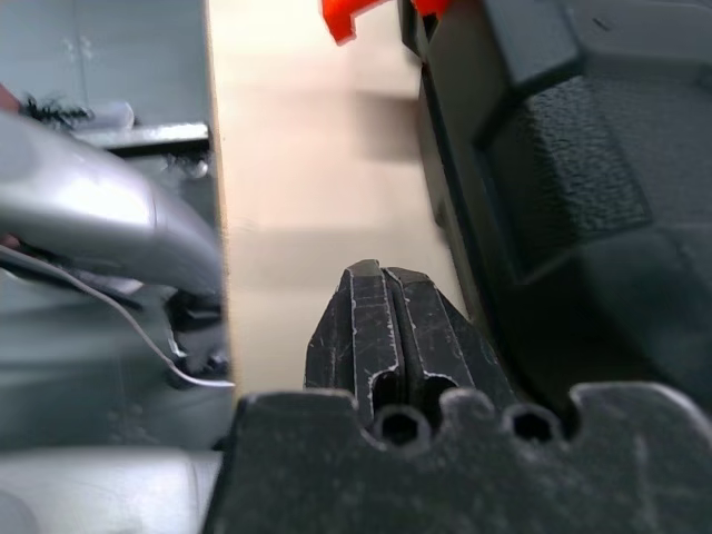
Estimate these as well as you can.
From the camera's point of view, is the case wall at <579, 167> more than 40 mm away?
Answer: yes
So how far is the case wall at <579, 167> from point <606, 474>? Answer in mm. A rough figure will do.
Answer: 59
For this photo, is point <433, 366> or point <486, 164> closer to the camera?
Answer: point <433, 366>
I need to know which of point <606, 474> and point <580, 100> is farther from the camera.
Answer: point <580, 100>
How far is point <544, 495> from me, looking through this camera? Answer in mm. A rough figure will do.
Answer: 45
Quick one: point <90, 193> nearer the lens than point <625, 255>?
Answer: no
